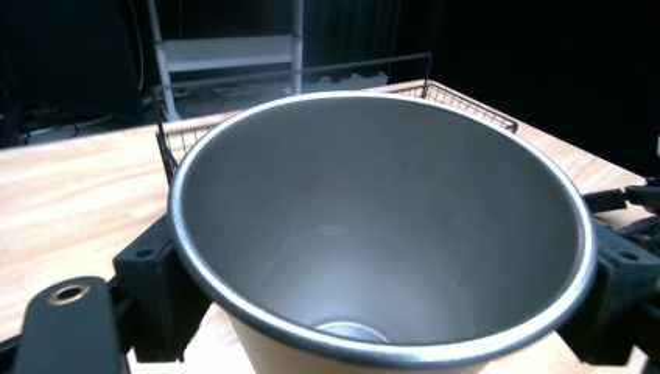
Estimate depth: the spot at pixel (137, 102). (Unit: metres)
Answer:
1.471 metres
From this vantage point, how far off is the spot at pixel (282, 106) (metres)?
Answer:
0.088 metres
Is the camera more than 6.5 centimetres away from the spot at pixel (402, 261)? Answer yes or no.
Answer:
Yes
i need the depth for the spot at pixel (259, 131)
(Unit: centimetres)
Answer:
8.7 centimetres
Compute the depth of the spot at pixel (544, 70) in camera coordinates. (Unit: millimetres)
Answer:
1159 millimetres
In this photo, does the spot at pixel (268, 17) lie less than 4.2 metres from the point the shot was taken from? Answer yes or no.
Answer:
Yes
